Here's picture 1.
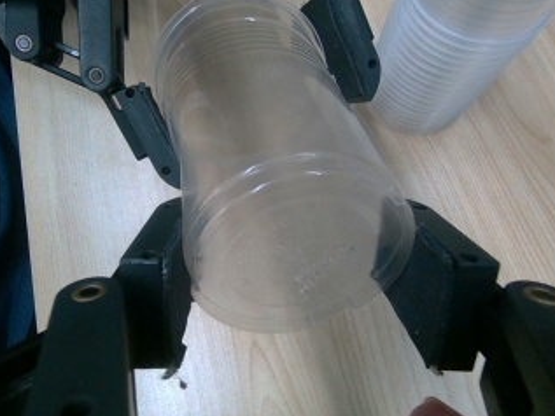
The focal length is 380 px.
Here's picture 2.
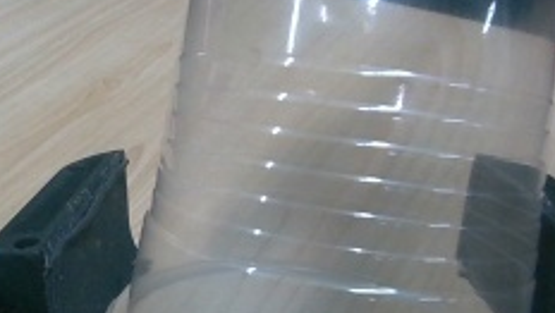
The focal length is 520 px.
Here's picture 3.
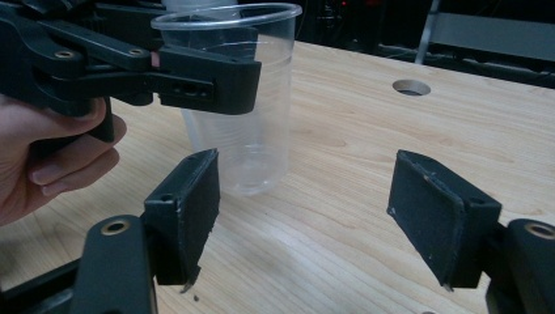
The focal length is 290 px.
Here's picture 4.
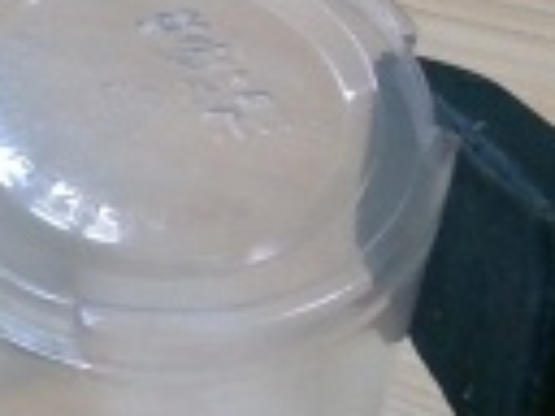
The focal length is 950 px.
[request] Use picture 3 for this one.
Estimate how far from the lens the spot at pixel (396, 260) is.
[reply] 200 millimetres.
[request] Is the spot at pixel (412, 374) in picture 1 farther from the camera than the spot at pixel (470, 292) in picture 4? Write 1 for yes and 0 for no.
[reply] 1
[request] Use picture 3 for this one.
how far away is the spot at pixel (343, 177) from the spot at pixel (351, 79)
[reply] 208 millimetres.
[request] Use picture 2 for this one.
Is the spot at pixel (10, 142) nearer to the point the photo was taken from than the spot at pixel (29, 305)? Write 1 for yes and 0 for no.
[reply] 0
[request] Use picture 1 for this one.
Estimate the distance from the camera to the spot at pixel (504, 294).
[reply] 74 millimetres.
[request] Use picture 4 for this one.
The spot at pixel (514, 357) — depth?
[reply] 83 millimetres.
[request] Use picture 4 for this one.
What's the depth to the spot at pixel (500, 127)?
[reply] 88 millimetres.
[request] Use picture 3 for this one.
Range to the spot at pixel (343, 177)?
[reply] 264 millimetres.
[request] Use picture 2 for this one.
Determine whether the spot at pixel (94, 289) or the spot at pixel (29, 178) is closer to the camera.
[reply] The spot at pixel (94, 289).
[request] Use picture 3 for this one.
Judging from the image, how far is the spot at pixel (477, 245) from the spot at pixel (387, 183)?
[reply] 194 millimetres.
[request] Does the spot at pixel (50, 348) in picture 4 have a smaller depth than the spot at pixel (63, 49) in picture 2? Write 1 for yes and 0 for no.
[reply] 1
